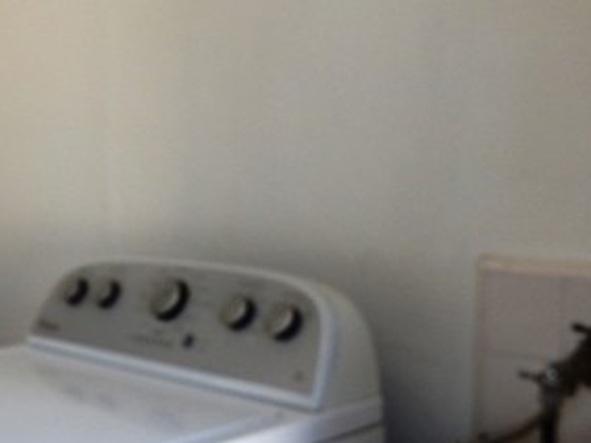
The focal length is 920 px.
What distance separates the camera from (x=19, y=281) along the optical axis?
1.98 metres

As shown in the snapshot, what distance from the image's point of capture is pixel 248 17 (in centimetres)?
158

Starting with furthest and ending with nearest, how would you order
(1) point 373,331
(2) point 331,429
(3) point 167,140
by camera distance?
(3) point 167,140, (1) point 373,331, (2) point 331,429

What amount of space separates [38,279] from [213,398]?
0.80 meters

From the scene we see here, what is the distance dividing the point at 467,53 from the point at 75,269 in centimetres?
74

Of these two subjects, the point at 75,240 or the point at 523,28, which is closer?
the point at 523,28

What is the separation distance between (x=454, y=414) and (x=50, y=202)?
978mm

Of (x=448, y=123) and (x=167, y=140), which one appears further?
(x=167, y=140)

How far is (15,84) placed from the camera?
197 cm

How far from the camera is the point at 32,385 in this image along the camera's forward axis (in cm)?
132

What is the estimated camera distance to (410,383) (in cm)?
141

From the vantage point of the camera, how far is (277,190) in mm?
1551

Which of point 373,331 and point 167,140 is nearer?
point 373,331

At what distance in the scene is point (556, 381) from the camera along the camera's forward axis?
115 cm

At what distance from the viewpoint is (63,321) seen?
5.06ft

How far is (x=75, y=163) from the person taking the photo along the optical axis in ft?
6.11

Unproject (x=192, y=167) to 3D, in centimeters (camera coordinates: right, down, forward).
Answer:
(-19, -10, 167)

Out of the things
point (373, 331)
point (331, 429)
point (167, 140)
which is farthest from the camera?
point (167, 140)

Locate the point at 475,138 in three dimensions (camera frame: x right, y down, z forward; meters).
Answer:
(0.24, -0.11, 1.33)

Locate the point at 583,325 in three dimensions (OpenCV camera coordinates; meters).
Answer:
(0.36, 0.13, 1.21)

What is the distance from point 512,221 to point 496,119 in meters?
0.14

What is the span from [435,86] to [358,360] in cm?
41

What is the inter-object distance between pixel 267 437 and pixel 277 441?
2 cm
